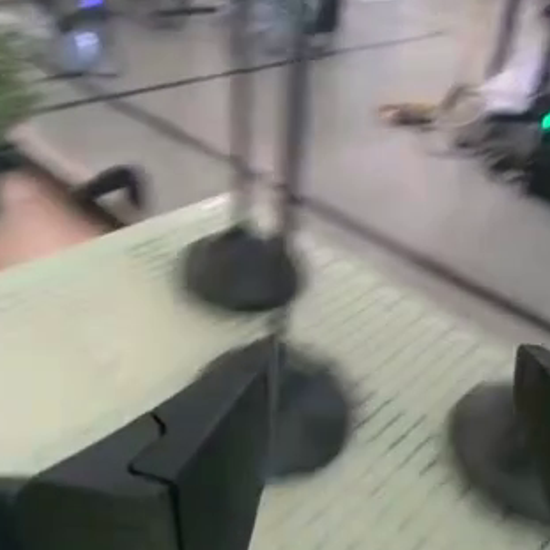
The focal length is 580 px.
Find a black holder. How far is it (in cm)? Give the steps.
Pixel: (243, 275)
Edge pixels: (184, 268), (296, 268)
Apparent size = 296 - 184 = 112 px
Physical size ~ 5.7 cm
Depth = focal length * physical size / apparent size = 580 * 5.7 / 112 = 29.5 cm
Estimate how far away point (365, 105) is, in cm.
325.4
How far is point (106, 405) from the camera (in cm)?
22.6
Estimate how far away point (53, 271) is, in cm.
29.0
